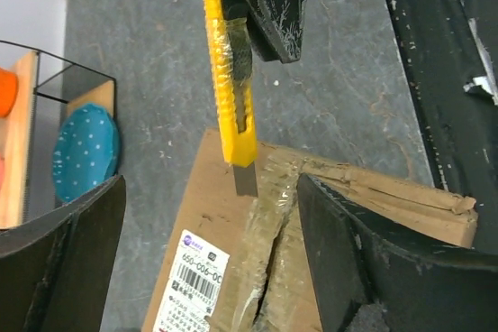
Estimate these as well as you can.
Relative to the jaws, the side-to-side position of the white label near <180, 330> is 2.5 centimetres to the left.
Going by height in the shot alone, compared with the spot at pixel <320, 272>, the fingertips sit higher.
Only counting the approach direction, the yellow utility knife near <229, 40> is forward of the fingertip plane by 5.5 centimetres.
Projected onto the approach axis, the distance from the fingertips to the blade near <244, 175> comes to 2.3 centimetres.
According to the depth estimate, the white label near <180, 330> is 26.4 centimetres from the camera.
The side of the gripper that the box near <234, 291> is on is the right.
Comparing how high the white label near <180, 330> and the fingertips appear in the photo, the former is lower.
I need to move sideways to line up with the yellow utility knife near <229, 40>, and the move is 0.8 centimetres to the right.
